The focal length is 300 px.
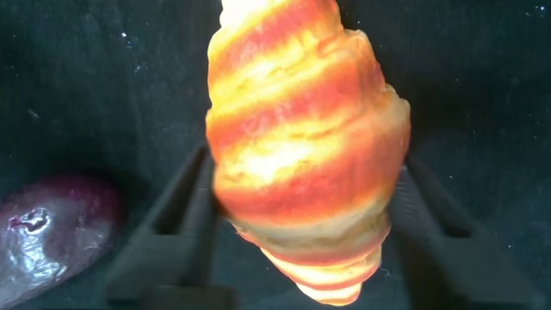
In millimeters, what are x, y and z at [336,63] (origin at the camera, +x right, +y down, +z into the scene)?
(17, -25, 82)

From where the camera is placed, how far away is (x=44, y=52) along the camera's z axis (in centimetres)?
11.4

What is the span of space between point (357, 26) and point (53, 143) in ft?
0.451

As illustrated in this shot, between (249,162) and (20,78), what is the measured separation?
106 millimetres

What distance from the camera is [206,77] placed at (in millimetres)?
118

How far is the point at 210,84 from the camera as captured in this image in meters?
0.095

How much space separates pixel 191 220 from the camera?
8.1 centimetres

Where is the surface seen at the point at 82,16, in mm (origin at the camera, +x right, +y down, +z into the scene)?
(-71, -51, 108)

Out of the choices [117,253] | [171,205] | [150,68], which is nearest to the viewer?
[171,205]

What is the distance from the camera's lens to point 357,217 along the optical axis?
3.57 inches

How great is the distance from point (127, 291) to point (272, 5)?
0.266ft

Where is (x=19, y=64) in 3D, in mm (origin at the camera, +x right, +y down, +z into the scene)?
(-101, -36, 116)

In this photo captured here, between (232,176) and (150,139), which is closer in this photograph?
(232,176)

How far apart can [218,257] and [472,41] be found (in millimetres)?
153

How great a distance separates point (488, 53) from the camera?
0.111m

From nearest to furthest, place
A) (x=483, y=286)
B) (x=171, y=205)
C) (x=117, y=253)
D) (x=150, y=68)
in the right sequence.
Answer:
1. (x=483, y=286)
2. (x=171, y=205)
3. (x=150, y=68)
4. (x=117, y=253)

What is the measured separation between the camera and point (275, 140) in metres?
0.084

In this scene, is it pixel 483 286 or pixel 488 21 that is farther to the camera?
pixel 488 21

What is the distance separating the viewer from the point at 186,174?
0.320 feet

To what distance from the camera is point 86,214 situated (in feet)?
0.380

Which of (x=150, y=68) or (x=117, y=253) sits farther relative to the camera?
(x=117, y=253)

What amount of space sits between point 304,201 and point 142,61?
0.276ft

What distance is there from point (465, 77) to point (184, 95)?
11.3cm
